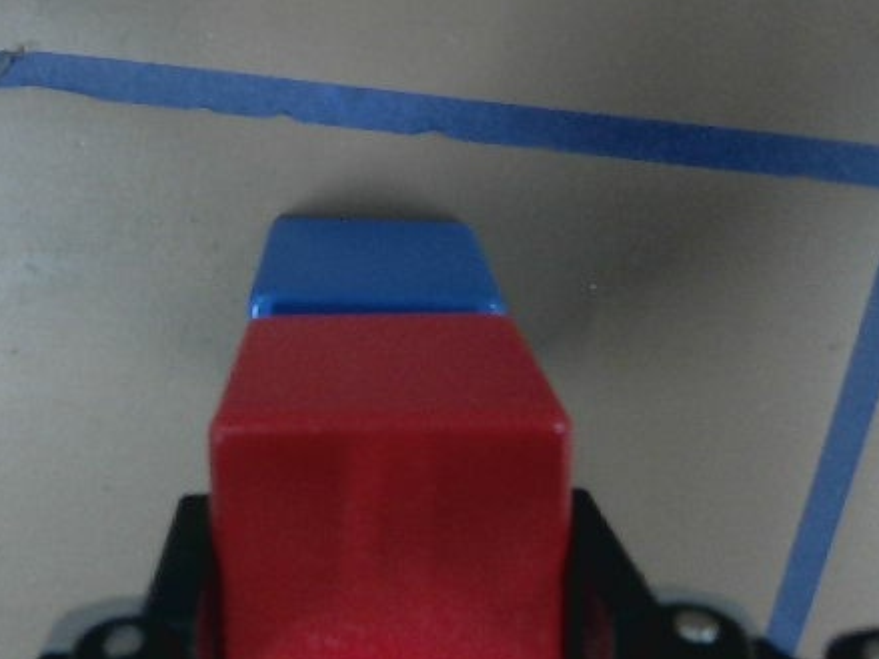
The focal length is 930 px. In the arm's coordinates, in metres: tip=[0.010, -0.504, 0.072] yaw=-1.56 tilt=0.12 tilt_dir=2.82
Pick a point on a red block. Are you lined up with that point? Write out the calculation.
Red block: at (391, 451)
Where the gripper would land: (380, 541)
Error right in the image ~ 0.001 m
Error up in the image ~ 0.024 m
Image right, in the arm's axes = (cos(yaw), sin(yaw)) = (cos(-1.56), sin(-1.56)) = (0.011, -1.000)
Image up, in the arm's axes = (-sin(yaw), cos(yaw)) = (1.000, 0.011)
Move = error right * image right + error up * image up = 0.001 * (0.011, -1.000) + 0.024 * (1.000, 0.011) = (0.024, -0.001) m
Goal = tip + move = (0.010, -0.504) + (0.024, -0.001) = (0.034, -0.505) m
Distance to move = sqrt(0.024**2 + (-0.001)**2) = 0.024 m
Lined up (within 0.02 m)? 0.024 >= 0.02, so no
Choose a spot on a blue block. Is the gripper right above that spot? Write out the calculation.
Blue block: at (323, 265)
Where the gripper would land: (380, 541)
Error right in the image ~ -0.011 m
Error up in the image ~ 0.037 m
Image right, in the arm's axes = (cos(yaw), sin(yaw)) = (cos(-1.56), sin(-1.56)) = (0.011, -1.000)
Image up, in the arm's axes = (-sin(yaw), cos(yaw)) = (1.000, 0.011)
Move = error right * image right + error up * image up = -0.011 * (0.011, -1.000) + 0.037 * (1.000, 0.011) = (0.037, 0.011) m
Goal = tip + move = (0.010, -0.504) + (0.037, 0.011) = (0.047, -0.493) m
Distance to move = sqrt(0.037**2 + 0.011**2) = 0.039 m
Lined up (within 0.02 m)? 0.039 >= 0.02, so no
